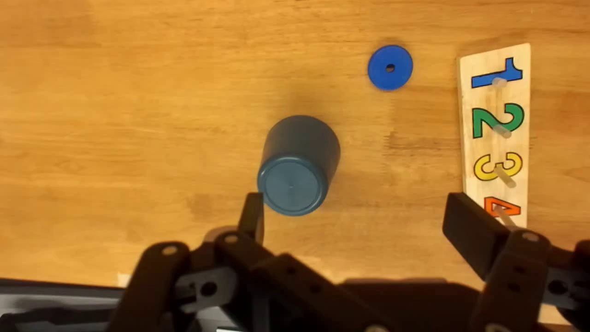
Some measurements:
Prompt: Depth to the surface at (414, 303), please. Give it in inches. Number only.
Response: 3.4

Prompt: Which object lies further away from the lens, the upside-down blue-grey cup or the surface at (245, 275)?
Response: upside-down blue-grey cup

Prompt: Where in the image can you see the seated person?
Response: Not visible

Prompt: Depth to the surface at (301, 78), please. Give it in inches. Number only.
Response: 12.6

Prompt: More than 9 in between the camera and the pale wooden stand? Return a boolean.
Response: True

